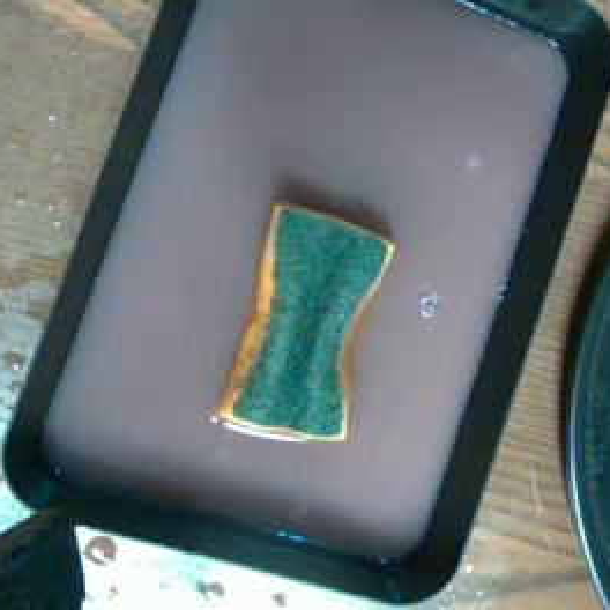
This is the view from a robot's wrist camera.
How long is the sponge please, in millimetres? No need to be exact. approx. 96 mm
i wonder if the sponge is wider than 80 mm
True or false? false
